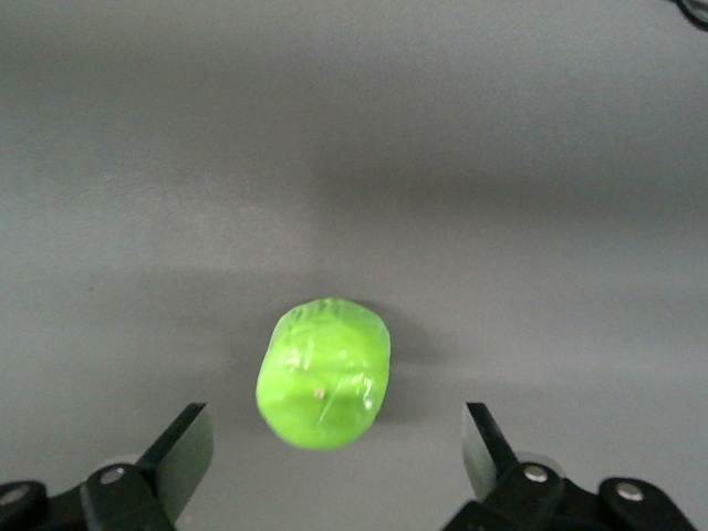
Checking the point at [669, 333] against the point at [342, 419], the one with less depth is the point at [342, 419].
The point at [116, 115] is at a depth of 10.1 inches.
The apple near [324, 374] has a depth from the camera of 7.7 inches.
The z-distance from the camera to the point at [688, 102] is 9.9 inches.
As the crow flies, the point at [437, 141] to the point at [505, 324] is 4.7 inches.
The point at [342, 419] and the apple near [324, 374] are 0.9 inches apart.
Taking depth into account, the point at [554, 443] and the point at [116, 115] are 13.3 inches apart.
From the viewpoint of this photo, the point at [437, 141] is 10.0 inches away.
